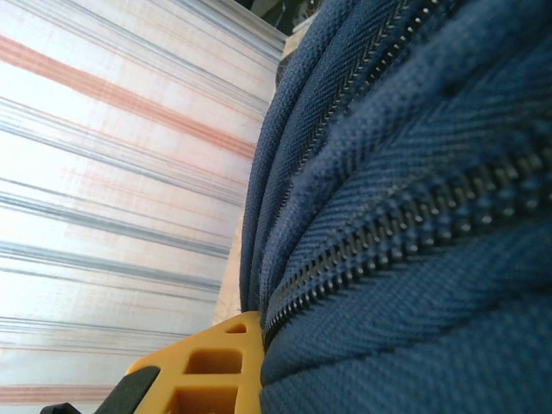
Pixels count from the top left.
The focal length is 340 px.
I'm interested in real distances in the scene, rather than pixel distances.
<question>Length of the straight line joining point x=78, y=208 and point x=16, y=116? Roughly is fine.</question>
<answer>~17 cm</answer>
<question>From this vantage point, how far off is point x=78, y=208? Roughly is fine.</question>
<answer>That's 58 cm.</answer>
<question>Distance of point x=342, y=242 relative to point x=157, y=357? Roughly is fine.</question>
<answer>It's about 4 cm.</answer>
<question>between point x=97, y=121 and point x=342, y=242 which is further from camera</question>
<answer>My answer is point x=97, y=121.</answer>
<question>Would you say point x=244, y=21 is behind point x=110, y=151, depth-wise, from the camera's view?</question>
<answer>yep</answer>
